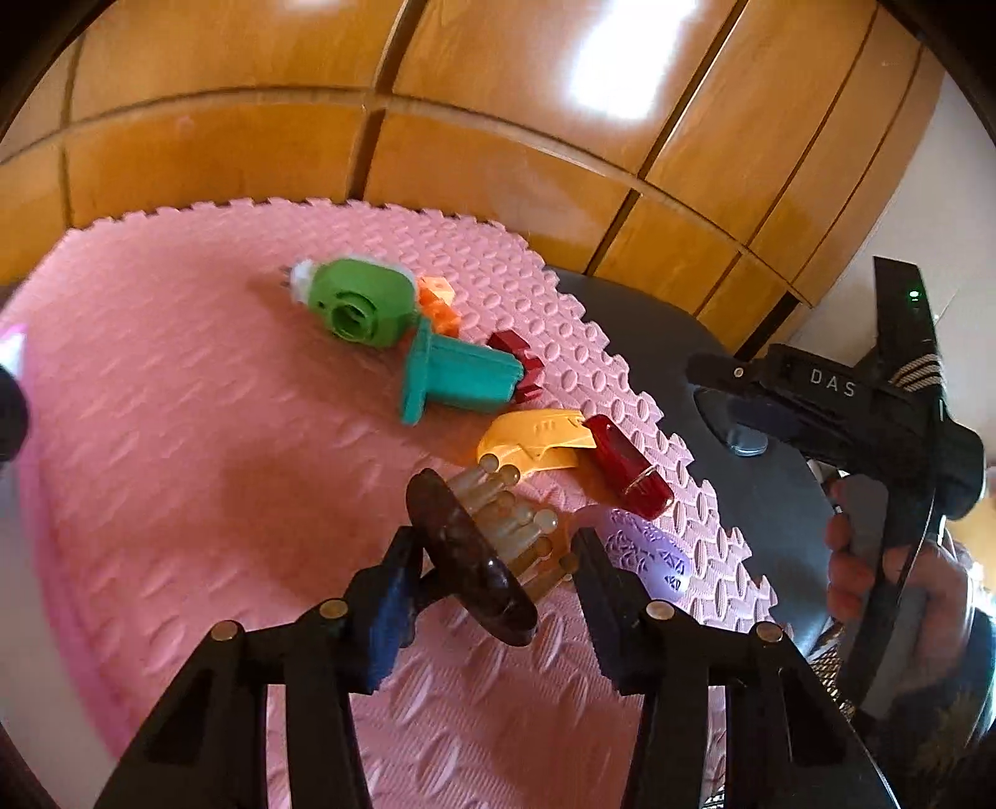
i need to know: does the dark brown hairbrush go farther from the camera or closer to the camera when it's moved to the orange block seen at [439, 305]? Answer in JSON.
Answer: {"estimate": "farther"}
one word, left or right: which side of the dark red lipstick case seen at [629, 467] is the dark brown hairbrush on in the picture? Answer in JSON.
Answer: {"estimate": "left"}
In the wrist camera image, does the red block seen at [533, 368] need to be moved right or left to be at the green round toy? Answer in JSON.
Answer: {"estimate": "left"}
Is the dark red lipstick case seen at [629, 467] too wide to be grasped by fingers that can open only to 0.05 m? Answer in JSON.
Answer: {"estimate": false}
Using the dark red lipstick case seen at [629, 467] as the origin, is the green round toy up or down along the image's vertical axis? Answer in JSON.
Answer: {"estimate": "up"}
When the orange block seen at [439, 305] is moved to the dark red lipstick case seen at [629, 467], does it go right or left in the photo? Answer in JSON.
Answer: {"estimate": "right"}
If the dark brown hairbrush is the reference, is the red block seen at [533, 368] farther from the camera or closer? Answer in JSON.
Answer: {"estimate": "farther"}
